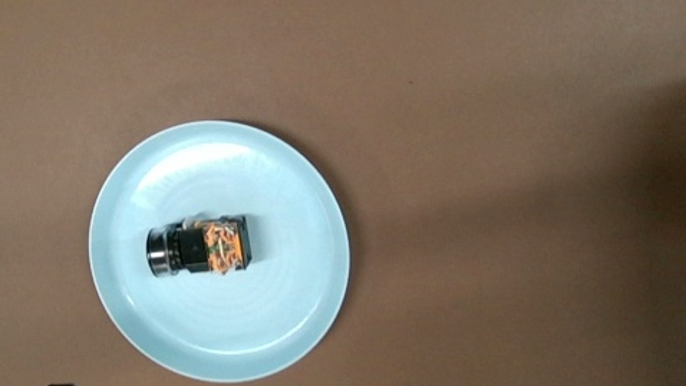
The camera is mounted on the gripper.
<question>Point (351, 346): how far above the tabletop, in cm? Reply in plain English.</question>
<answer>It's 0.0 centimeters up.</answer>
